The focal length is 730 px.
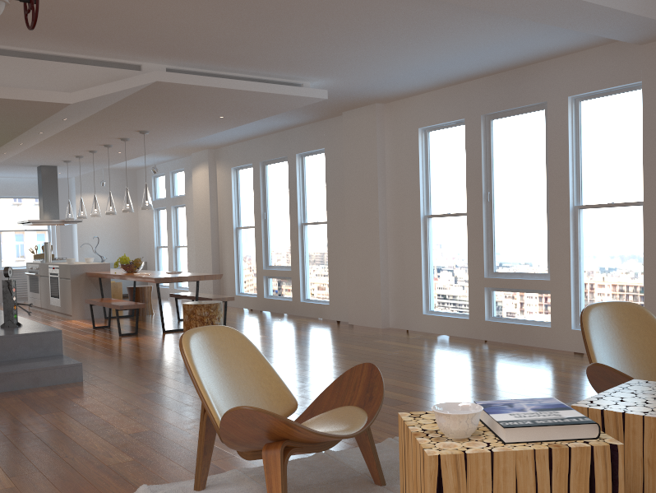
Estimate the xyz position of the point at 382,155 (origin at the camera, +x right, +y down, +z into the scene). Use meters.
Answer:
(0.66, -1.09, 8.82)

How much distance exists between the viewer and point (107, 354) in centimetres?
743

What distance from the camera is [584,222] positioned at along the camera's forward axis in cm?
660

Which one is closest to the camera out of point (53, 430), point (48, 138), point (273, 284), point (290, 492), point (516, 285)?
point (290, 492)

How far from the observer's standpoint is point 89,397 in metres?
5.35

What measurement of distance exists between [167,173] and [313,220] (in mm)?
5203

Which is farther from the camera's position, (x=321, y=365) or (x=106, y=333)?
(x=106, y=333)

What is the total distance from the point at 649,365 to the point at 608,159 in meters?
3.26

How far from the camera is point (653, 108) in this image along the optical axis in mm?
5926

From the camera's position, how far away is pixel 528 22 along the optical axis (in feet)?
18.3

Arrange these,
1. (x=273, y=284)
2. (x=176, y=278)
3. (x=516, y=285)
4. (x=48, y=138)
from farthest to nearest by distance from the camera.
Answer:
(x=273, y=284) > (x=48, y=138) > (x=176, y=278) > (x=516, y=285)

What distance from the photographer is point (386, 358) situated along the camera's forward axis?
662cm

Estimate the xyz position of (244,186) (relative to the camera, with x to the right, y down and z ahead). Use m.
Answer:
(-1.38, -0.99, 12.13)

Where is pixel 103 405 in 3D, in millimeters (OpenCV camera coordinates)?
(-1557, 1100, 5059)

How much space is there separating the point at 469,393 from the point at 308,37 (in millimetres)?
3024

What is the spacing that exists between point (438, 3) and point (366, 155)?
3919mm

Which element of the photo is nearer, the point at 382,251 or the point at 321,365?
the point at 321,365

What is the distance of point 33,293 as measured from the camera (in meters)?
13.0

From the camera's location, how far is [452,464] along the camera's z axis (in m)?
1.94

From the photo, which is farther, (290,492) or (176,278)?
(176,278)

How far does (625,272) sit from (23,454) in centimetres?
491

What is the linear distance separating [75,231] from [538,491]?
14695mm

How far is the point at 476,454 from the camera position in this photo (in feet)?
6.37
